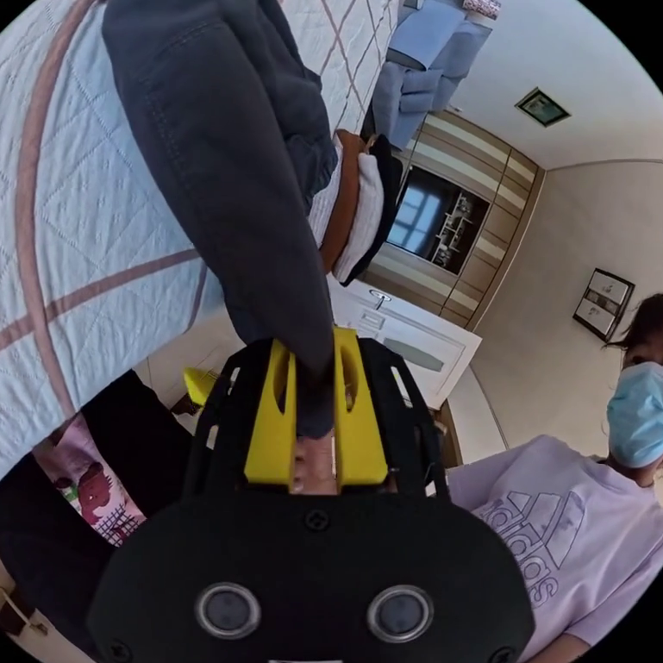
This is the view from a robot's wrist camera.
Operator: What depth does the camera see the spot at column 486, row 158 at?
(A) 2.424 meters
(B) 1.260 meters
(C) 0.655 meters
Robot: (A) 2.424 meters
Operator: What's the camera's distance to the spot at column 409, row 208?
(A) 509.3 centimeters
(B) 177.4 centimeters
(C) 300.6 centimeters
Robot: (C) 300.6 centimeters
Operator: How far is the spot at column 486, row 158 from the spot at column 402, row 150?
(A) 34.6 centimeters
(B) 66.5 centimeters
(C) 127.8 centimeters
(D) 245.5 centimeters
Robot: (C) 127.8 centimeters
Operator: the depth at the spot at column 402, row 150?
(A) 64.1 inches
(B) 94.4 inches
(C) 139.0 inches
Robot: (B) 94.4 inches
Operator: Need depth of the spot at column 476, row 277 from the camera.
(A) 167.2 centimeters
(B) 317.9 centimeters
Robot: (B) 317.9 centimeters
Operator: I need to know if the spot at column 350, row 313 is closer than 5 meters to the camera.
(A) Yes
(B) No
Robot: (A) Yes
